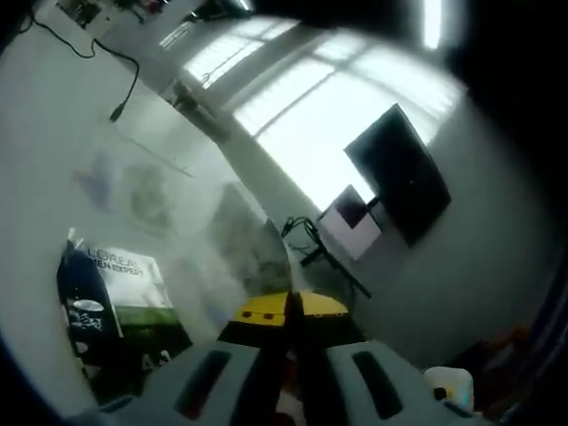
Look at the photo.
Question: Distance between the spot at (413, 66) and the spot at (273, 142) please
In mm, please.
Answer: 1571 millimeters.

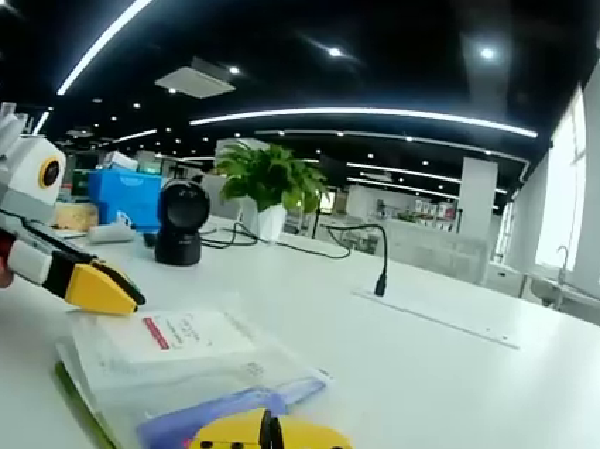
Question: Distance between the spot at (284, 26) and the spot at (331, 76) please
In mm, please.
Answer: 1078 millimeters.

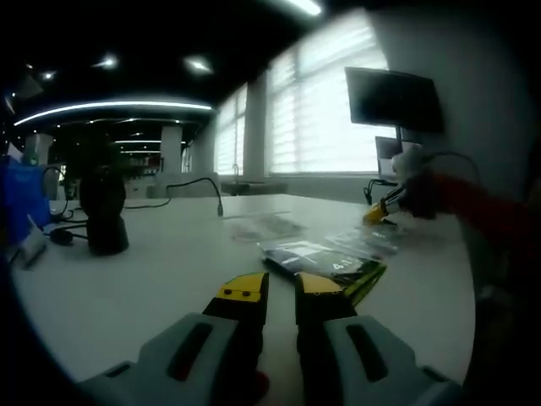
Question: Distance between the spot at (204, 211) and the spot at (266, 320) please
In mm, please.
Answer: 626 millimeters.

